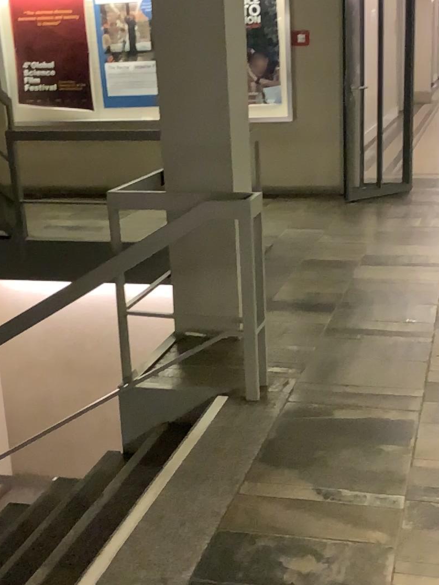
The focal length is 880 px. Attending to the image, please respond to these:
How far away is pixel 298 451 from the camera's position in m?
3.36

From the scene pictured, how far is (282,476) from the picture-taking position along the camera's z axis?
318cm

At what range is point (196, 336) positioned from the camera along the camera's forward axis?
4388 millimetres

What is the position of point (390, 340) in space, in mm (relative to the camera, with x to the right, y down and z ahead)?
(880, 249, 4484)

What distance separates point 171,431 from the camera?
3.98 metres

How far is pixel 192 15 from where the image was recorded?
14.1ft

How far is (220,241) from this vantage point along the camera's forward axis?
451 cm

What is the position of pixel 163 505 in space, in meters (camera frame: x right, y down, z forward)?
(-0.19, 0.73, 3.02)

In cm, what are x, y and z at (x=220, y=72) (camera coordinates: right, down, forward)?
(1, -109, 435)

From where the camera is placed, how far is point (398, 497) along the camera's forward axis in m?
2.98

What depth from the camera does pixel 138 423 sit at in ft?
13.3

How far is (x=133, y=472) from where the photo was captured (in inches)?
142
